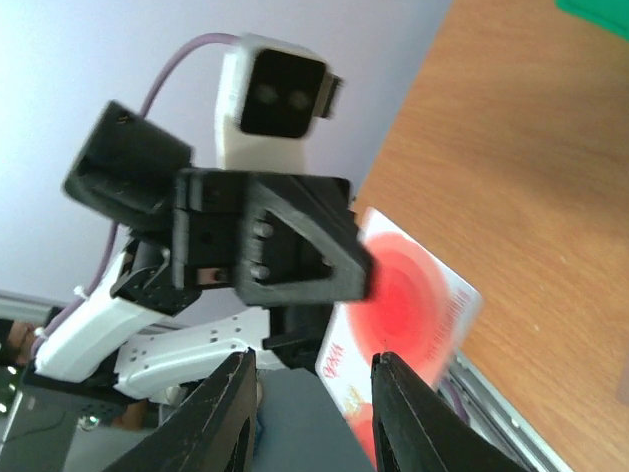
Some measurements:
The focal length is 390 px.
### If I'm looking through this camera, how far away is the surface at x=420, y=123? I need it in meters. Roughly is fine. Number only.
0.56

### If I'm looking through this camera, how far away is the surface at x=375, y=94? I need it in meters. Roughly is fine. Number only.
0.68

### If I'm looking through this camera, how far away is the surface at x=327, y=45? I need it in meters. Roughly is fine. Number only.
0.61

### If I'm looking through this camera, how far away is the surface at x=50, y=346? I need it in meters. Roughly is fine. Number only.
0.38

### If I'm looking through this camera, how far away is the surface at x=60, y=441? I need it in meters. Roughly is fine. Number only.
0.81

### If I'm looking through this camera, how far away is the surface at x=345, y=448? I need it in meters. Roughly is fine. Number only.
0.50

